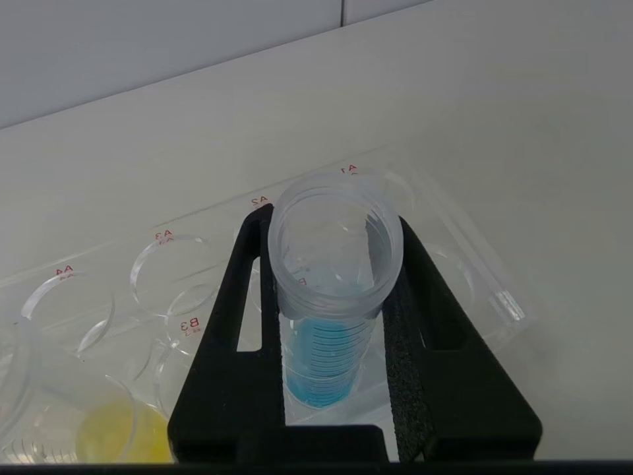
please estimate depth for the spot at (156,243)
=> That's 236 millimetres.
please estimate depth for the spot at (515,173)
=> That's 264 millimetres.
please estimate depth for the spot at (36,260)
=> That's 229 millimetres.
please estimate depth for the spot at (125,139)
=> That's 276 millimetres.
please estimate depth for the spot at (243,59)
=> That's 318 millimetres.
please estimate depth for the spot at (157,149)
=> That's 272 millimetres.
